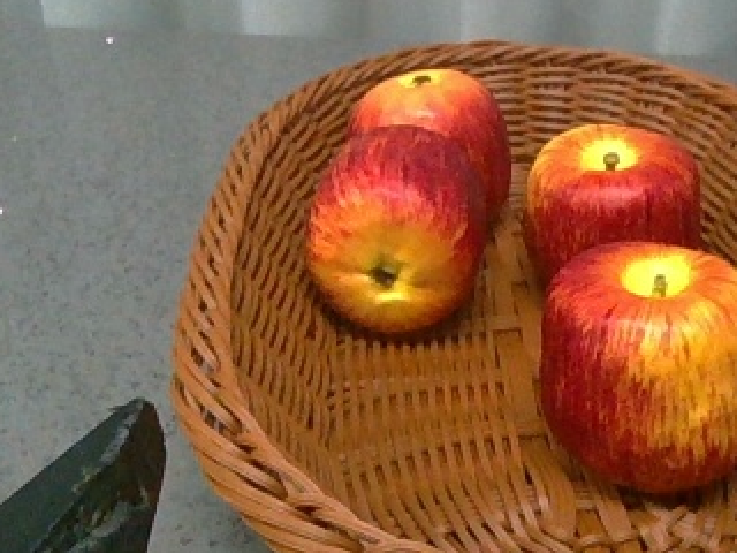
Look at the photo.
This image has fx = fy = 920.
Q1. Of the spot at pixel (206, 97) and the apple basket near (247, 415), which one is farther from the camera?
A1. the spot at pixel (206, 97)

